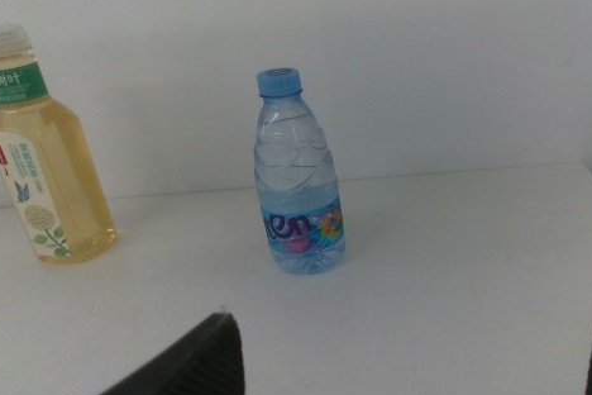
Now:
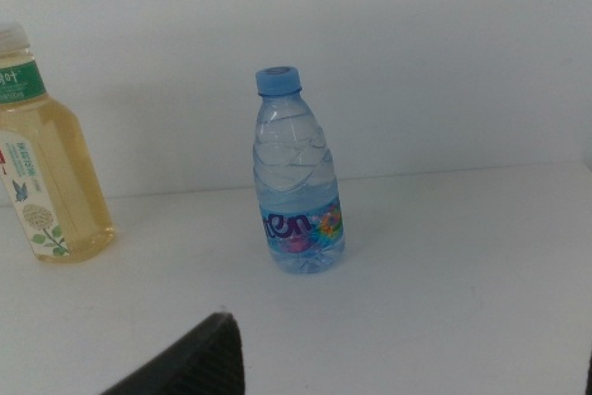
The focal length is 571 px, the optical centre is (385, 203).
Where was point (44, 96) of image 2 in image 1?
[46, 98]
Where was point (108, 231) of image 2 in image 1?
[109, 231]
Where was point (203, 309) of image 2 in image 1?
[203, 309]
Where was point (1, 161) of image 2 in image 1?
[4, 162]
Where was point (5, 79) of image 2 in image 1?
[8, 80]
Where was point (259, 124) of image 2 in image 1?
[260, 125]
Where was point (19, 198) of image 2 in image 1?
[21, 198]
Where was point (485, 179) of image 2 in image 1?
[485, 179]
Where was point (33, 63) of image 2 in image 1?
[35, 65]
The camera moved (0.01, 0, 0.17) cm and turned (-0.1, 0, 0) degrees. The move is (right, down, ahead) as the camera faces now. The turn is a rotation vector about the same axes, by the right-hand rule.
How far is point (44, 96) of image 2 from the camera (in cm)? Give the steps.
Same point in image 1: (46, 98)
Lens distortion: small
Corrected for the turn = (46, 98) rotated by (0.1, 0, 0) degrees = (46, 97)
Shift in x = 46 - 44 = 2 px, too small to triangulate
Estimated depth ≈ 48.7 cm
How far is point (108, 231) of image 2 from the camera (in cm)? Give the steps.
Same point in image 1: (109, 231)
Lens distortion: small
Corrected for the turn = (109, 231) rotated by (0.1, 0, 0) degrees = (109, 230)
Shift in x = 109 - 108 = 1 px, too small to triangulate
Estimated depth ≈ 55.0 cm
